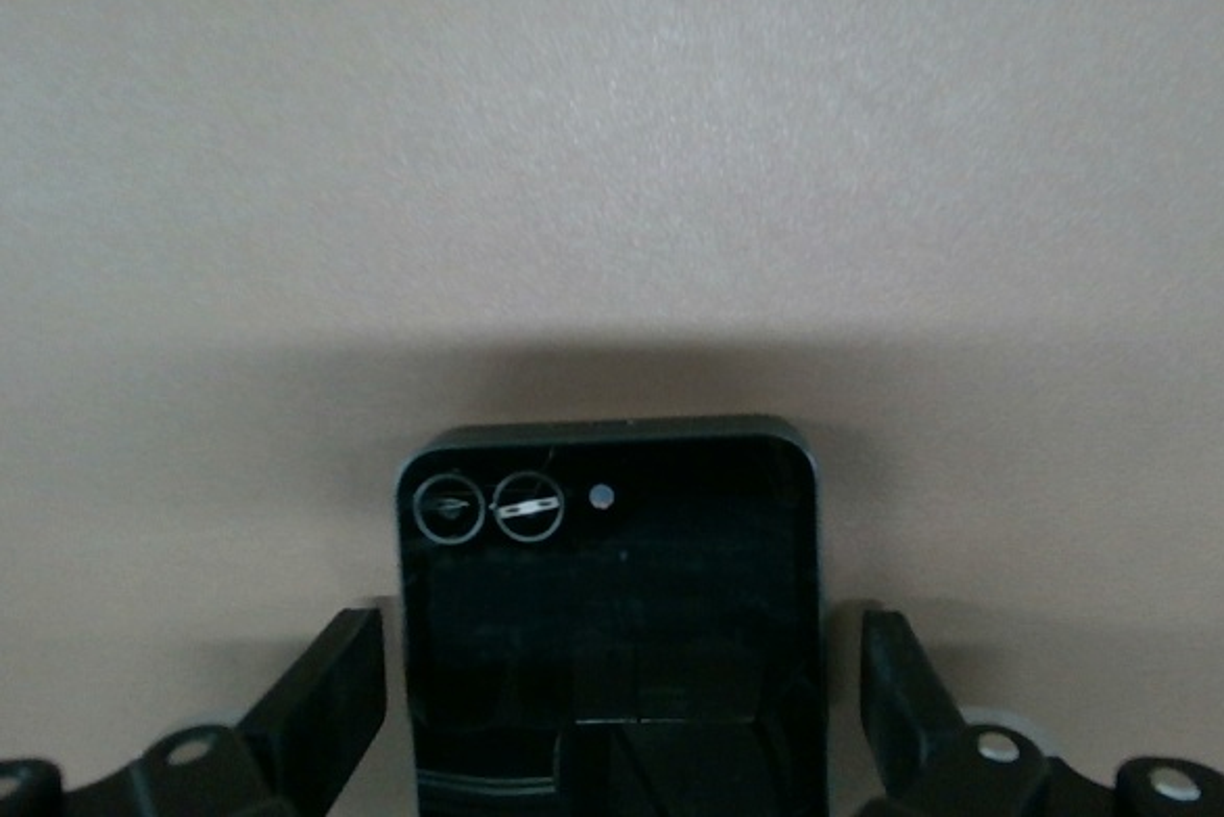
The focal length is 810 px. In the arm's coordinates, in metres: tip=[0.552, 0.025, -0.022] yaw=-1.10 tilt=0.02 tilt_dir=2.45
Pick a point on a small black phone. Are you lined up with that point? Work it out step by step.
Small black phone: pixel (610, 617)
Going straight down, the gripper lands at: (624, 630)
Offset right in the image ≈ 0.001 m
Offset up in the image ≈ 0.017 m
Image right, in the arm's axes = (cos(yaw), sin(yaw)) = (cos(-1.10), sin(-1.10)) = (0.454, -0.891)
Image up, in the arm's axes = (-sin(yaw), cos(yaw)) = (0.891, 0.454)
Move = offset right × image right + offset up × image up = 0.001 × (0.454, -0.891) + 0.017 × (0.891, 0.454) = (0.016, 0.007) m
Goal = tip + move = (0.552, 0.025) + (0.016, 0.007) = (0.568, 0.032) m
Length of the move = √(0.016² + 0.007²) = 0.017 m
Lined up (within 0.02 m)? 0.017 < 0.02, so yes
